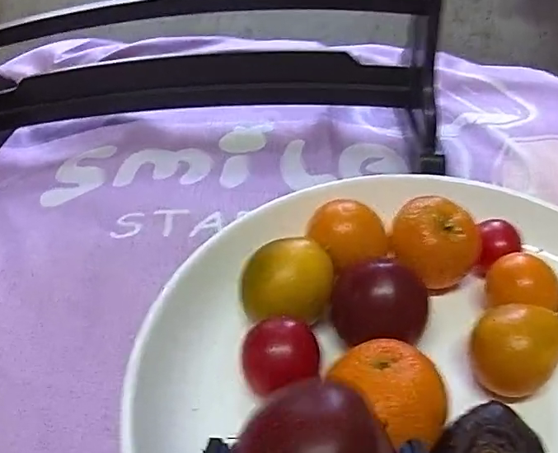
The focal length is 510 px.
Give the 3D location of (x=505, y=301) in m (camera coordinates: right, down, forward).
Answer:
(0.096, 0.029, 0.199)

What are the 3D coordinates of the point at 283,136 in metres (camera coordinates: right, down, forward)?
(0.002, -0.063, 0.349)

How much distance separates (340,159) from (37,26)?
9.18 inches

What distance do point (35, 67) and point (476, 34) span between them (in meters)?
0.79

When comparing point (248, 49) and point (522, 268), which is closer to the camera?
point (522, 268)

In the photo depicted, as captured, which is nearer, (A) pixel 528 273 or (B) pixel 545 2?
(A) pixel 528 273

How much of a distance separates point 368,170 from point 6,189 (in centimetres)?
25.0

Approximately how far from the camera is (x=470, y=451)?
143 millimetres

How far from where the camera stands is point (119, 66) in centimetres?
34.4

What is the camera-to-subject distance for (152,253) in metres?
0.26

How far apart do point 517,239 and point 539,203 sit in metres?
0.03

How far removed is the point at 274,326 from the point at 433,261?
8.0 centimetres

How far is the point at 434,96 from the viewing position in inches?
12.01

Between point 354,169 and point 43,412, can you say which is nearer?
point 43,412

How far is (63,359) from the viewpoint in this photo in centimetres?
20.8

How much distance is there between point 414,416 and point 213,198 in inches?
7.08

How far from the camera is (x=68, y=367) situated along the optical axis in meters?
0.20

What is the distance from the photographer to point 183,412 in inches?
6.83

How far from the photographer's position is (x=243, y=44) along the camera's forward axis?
463 millimetres

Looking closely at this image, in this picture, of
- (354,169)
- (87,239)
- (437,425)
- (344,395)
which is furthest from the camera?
(354,169)

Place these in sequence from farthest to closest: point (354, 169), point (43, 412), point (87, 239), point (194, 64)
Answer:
point (194, 64) → point (354, 169) → point (87, 239) → point (43, 412)

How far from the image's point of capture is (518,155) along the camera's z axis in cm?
32.6

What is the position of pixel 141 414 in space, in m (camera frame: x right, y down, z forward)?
(-0.047, 0.061, 0.157)
